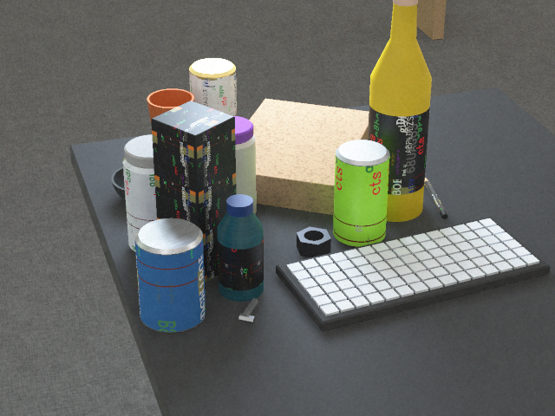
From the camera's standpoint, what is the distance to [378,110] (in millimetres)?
1451

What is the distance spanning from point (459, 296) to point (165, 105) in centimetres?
53.1

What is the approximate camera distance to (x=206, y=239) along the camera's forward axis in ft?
4.476

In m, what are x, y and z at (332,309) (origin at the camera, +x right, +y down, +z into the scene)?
(0.062, 0.114, 1.312)

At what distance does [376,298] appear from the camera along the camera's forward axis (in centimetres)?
133.2

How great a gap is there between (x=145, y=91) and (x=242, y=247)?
254.5 centimetres

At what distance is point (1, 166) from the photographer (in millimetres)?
3341

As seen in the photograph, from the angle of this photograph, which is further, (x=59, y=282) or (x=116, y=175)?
(x=59, y=282)

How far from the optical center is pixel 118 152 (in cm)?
168.9

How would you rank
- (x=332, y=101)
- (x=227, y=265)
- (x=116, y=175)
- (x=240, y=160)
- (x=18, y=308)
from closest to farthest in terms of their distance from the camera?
(x=227, y=265), (x=240, y=160), (x=116, y=175), (x=18, y=308), (x=332, y=101)

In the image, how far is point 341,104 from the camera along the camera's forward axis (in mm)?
3713

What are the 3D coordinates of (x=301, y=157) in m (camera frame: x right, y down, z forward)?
(0.032, -0.068, 1.578)

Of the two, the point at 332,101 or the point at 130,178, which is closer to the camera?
the point at 130,178

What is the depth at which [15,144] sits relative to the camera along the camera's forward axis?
11.370 feet

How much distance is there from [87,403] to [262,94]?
63.03 inches

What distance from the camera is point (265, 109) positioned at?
5.612 ft

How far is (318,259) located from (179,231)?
204 millimetres
